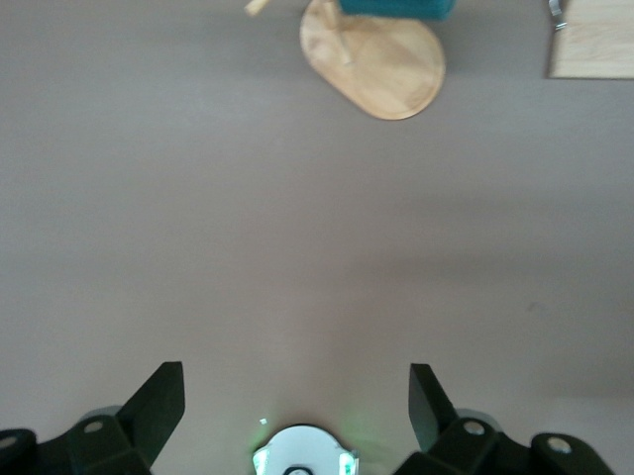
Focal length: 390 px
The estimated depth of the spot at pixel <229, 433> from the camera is 0.73 m.
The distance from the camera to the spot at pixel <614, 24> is 0.52 m.
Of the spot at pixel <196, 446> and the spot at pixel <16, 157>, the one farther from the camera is the spot at pixel <196, 446>.
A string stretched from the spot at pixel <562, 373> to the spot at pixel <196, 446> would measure 0.69 m.
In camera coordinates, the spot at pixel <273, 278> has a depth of 0.65 m.
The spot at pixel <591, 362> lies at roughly 0.67 m from the camera.
